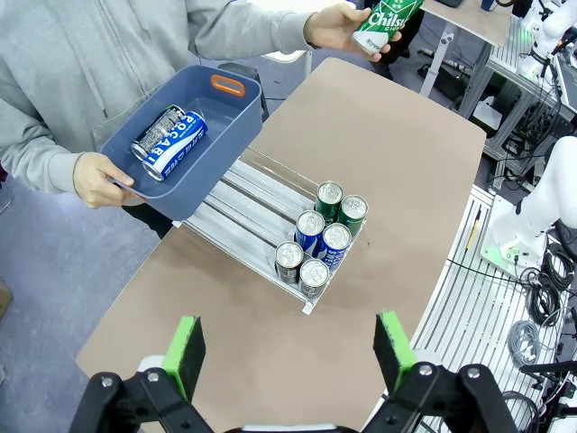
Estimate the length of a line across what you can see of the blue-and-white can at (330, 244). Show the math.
True span ≈ 4.7 cm
Opposite edges: (322, 240), (345, 252)
Span in pixels = √((345 - 322)² + (252 - 240)²) = 26 px
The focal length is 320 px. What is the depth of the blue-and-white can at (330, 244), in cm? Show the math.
Distance from the camera = focal length × true span / span in pixels = 320 × 4.7 / 26 = 57.8 cm
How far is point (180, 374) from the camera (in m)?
0.109
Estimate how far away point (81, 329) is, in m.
1.431
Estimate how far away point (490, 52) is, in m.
1.355
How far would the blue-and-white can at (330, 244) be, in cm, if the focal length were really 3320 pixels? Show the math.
Distance from the camera = focal length × true span / span in pixels = 3320 × 4.7 / 26 = 600.2 cm
